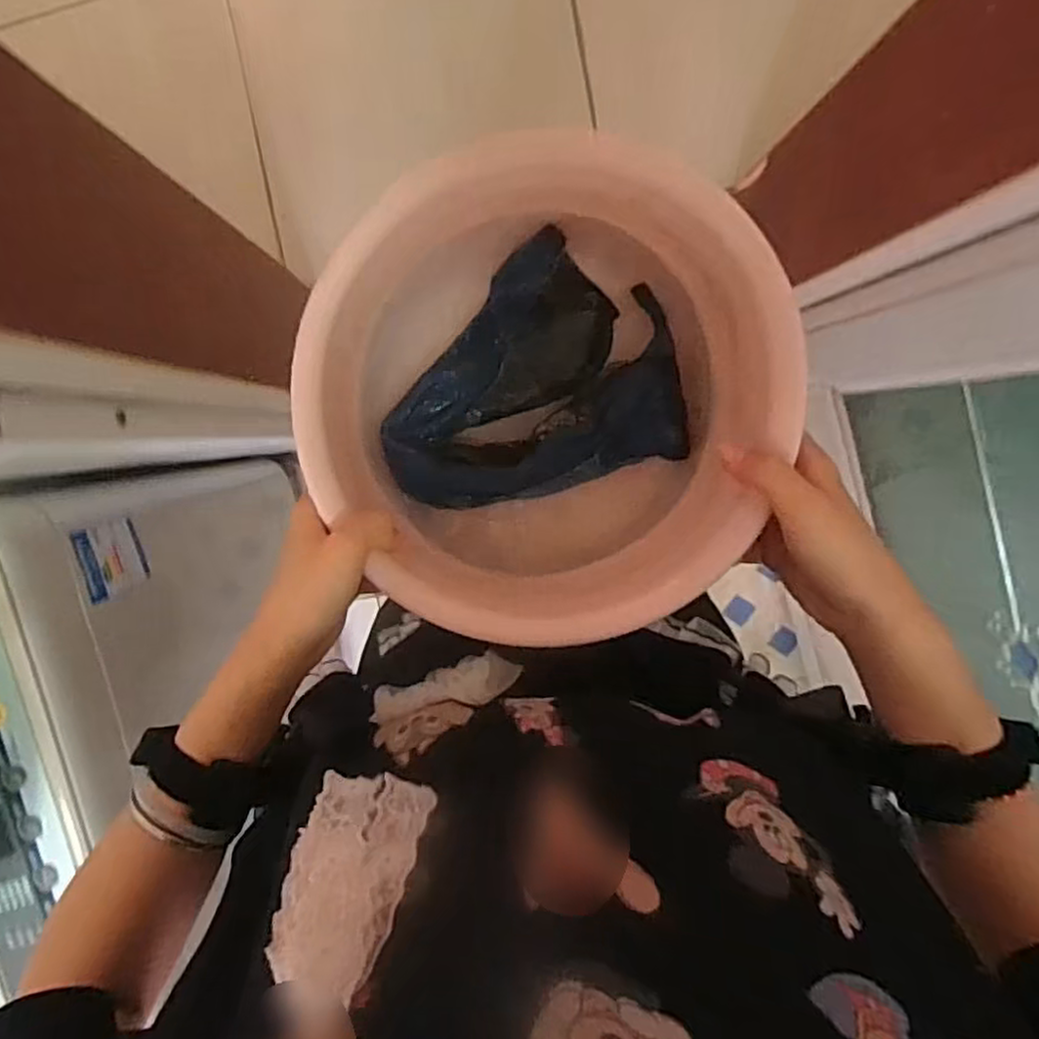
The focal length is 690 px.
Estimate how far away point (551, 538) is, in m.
0.35
